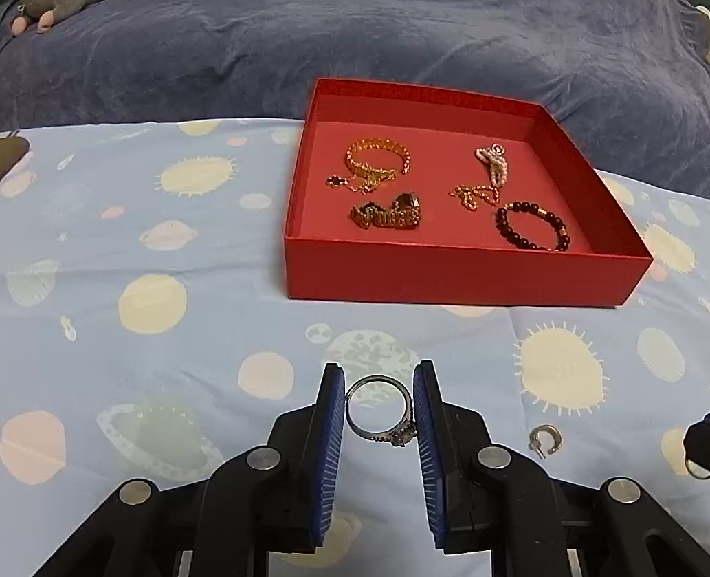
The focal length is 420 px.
Estimate the distance between the camera and the spot at (682, 9).
A) 91.6 cm
B) 62.6 cm
A) 91.6 cm
Depth-wise, how much farther is the spot at (434, 139) than the spot at (661, 412)?
A) 7.6 cm
B) 18.7 cm
C) 12.0 cm
B) 18.7 cm
how far away is the spot at (661, 412) from the spot at (458, 417)
A) 10.2 cm
B) 22.0 cm
C) 47.6 cm
B) 22.0 cm
What's the depth to the spot at (424, 308)?
A) 26.0 cm
B) 46.7 cm
A) 26.0 cm
